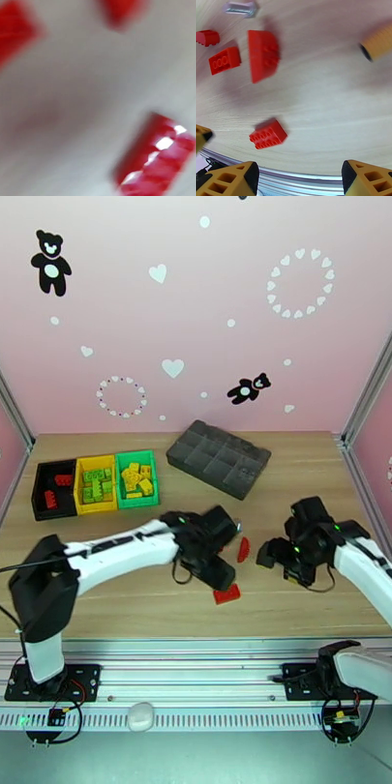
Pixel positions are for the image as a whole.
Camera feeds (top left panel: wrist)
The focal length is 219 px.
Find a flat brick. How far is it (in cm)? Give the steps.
Position in the image: (155, 161)
Endpoints: (131, 147), (175, 177)
Apparent size = sqrt((175 - 131)**2 + (177 - 147)**2) = 53 px
Physical size ~ 3.8 cm
Distance = focal length * physical size / apparent size = 219 * 3.8 / 53 = 15.7 cm
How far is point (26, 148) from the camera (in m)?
0.141
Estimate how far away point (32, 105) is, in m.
0.136
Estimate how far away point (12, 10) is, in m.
0.100
